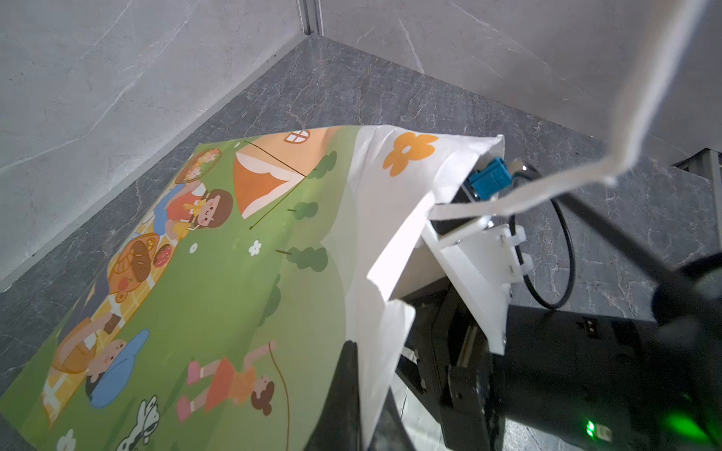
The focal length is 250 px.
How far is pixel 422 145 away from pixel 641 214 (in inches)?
16.37

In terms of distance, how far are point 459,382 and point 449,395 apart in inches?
0.97

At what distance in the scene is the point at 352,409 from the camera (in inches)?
2.48

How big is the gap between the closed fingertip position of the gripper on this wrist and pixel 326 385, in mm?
48

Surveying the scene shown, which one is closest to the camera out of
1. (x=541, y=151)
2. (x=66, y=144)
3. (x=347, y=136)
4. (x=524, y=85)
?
(x=347, y=136)

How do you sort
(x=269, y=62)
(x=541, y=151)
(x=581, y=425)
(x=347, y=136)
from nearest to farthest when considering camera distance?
1. (x=581, y=425)
2. (x=347, y=136)
3. (x=541, y=151)
4. (x=269, y=62)

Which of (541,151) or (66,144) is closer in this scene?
(66,144)

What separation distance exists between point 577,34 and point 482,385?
49.3 cm

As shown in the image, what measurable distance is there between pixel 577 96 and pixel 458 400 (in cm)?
51.9

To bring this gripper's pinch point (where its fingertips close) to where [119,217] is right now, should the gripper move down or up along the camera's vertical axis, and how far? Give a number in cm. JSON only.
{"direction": "up", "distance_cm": 4.5}

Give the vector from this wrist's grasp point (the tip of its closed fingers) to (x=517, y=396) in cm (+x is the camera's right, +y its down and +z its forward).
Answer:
(7.8, 3.3, 2.9)

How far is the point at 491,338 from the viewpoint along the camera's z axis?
126 mm

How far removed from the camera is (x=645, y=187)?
35.5 cm

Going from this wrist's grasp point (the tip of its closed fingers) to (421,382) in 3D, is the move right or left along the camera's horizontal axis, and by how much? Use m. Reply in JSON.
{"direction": "right", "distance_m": 0.039}

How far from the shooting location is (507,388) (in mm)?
126

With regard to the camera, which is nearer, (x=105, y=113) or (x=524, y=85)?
(x=105, y=113)

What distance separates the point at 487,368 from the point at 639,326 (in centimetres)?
6.8

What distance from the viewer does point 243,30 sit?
0.44m

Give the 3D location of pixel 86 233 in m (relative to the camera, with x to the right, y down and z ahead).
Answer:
(-0.343, 0.025, 0.316)

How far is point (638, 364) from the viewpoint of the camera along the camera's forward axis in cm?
10.4

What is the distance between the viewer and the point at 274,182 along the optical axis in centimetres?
19.1

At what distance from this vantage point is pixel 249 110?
421 millimetres

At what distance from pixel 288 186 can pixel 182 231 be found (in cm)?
9.9

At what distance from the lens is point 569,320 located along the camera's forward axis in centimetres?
12.8

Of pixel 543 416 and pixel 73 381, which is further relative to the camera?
pixel 73 381

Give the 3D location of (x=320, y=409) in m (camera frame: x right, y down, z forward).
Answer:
(-0.020, 0.093, 0.128)

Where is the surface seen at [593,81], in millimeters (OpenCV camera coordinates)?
(374, -196, 404)
